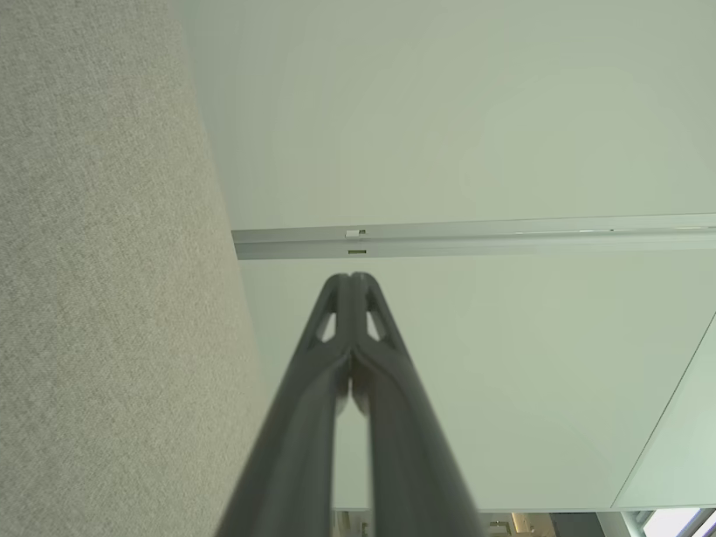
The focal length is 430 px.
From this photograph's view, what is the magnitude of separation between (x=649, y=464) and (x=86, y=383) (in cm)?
129.2

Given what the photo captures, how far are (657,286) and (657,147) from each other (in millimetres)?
279

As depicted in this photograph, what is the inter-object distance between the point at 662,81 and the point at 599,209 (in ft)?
0.654

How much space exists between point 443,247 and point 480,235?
0.067m

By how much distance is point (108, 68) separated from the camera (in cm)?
22.8

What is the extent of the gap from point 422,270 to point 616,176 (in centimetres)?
34.2

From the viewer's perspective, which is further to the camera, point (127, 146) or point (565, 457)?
point (565, 457)

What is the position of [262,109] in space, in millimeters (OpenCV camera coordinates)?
(-149, -249, 656)

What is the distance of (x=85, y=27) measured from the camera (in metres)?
0.208

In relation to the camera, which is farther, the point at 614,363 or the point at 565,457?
the point at 565,457

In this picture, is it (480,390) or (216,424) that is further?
(480,390)

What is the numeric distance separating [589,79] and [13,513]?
72.9cm

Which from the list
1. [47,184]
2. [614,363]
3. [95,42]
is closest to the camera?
[47,184]

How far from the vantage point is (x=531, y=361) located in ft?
2.976

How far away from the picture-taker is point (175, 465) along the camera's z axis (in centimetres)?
29.2

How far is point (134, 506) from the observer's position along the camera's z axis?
24.1 cm

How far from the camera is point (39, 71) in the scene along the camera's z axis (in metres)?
0.178

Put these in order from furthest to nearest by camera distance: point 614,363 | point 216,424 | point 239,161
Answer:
1. point 614,363
2. point 239,161
3. point 216,424

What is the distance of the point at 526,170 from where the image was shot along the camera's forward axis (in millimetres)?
677

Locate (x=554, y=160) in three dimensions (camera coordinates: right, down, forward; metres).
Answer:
(0.302, -0.166, 0.663)

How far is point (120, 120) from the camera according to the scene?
23.7 centimetres

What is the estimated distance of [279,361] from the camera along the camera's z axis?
3.089 ft

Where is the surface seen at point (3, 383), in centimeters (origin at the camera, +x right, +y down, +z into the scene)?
(-14.1, 4.6, 15.8)
